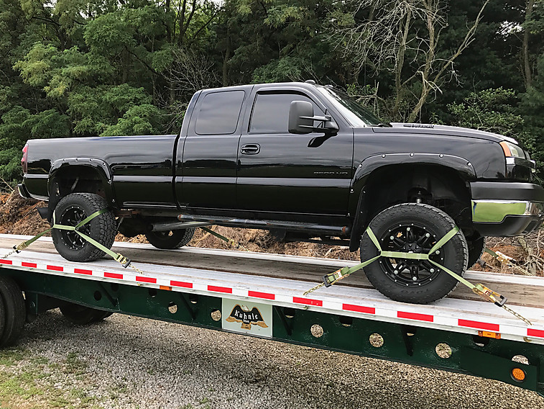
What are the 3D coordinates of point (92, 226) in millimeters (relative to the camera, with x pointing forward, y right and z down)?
(4780, -1861, 227)

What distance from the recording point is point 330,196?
3.86 meters

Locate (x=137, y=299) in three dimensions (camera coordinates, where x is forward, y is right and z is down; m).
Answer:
(4.46, -1.30, 0.91)

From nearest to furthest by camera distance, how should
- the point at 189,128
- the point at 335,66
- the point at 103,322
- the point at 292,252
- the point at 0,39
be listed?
the point at 189,128, the point at 103,322, the point at 292,252, the point at 335,66, the point at 0,39

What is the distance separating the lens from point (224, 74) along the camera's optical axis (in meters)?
17.5

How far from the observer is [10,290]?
513 cm

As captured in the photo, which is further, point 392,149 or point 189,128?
point 189,128

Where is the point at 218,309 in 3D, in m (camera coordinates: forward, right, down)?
(4.05, -0.46, 0.92)

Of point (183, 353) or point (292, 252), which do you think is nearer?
point (183, 353)

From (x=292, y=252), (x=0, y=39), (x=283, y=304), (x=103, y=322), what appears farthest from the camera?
(x=0, y=39)

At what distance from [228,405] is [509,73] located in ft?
51.5

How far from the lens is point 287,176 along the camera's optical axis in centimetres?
399

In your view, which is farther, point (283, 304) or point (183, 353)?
point (183, 353)

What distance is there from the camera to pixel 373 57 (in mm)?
15186

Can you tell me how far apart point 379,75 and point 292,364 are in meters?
12.4

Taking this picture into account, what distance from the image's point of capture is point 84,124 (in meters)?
16.1

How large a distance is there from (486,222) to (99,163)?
147 inches

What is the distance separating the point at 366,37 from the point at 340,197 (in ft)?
34.4

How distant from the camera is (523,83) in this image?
1560 cm

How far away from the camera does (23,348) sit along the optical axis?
208 inches

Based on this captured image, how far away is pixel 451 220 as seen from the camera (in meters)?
3.33

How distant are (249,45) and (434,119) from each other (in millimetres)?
6874

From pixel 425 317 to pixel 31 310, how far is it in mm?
4468
